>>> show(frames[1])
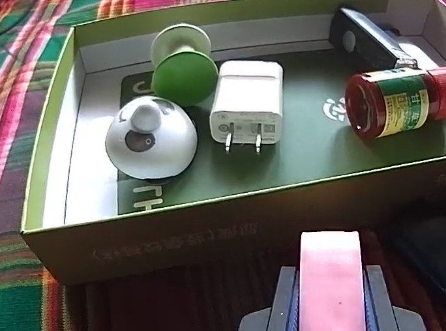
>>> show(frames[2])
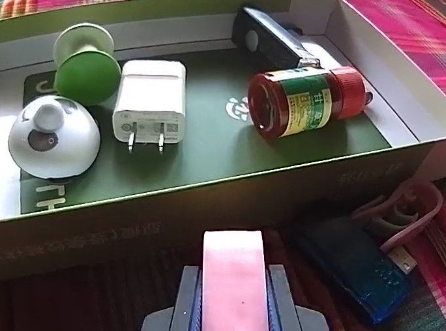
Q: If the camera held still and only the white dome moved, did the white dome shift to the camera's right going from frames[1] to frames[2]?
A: no
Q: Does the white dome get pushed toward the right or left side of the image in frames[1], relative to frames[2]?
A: right
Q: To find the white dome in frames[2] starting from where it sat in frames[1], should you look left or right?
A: left
